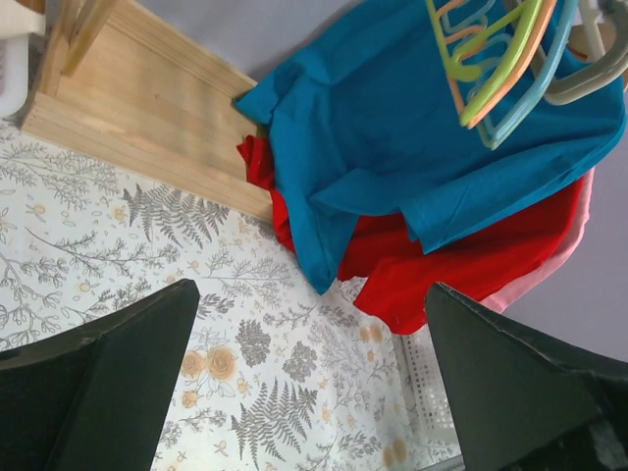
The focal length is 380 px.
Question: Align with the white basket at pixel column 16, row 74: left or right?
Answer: Left.

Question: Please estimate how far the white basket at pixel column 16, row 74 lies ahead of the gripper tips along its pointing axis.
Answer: 22.0 centimeters.

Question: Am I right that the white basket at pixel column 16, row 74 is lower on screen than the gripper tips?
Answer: No.

